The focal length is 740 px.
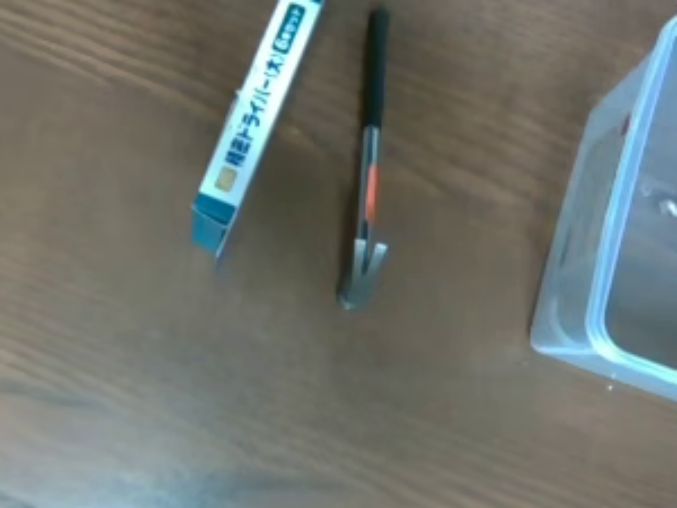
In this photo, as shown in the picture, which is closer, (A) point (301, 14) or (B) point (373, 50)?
(A) point (301, 14)

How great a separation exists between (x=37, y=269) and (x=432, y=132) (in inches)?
9.87

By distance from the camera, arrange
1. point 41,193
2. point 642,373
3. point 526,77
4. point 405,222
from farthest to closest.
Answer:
point 526,77, point 405,222, point 41,193, point 642,373

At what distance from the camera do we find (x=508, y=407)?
1.438 feet

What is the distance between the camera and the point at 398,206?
1.481 feet

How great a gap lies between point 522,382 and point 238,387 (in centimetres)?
16.7

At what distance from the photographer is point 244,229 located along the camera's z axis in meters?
0.432

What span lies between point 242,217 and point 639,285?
243mm

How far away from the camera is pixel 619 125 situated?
41.4 centimetres

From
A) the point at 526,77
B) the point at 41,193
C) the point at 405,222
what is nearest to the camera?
the point at 41,193

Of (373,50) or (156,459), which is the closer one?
(156,459)

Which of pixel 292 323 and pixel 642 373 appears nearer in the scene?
pixel 642 373

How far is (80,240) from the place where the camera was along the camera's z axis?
413 millimetres

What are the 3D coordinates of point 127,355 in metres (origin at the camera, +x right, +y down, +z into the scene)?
(-0.121, 0.058, 0.405)

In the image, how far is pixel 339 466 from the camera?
0.414 metres

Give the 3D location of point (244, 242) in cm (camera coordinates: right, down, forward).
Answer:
(-5.6, -0.6, 43.0)

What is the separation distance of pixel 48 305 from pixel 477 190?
0.867ft

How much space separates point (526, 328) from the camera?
450mm

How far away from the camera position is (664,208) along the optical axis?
1.573ft

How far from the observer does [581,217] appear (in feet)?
1.441

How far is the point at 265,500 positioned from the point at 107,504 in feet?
0.290

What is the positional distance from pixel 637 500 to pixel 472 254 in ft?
0.562

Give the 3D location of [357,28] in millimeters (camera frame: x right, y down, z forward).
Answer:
(10, -140, 470)
